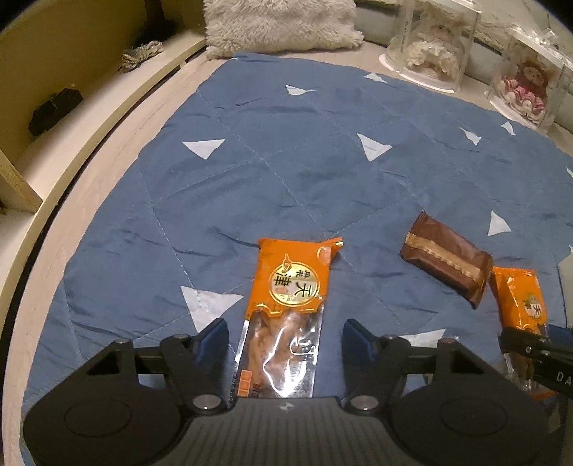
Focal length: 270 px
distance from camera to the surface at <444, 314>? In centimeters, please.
19.1 cm
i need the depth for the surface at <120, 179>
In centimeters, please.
23.1 cm
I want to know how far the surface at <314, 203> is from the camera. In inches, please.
9.1 in
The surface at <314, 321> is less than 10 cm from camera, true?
no
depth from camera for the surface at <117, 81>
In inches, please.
13.4 in
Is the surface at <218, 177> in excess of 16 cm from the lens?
yes
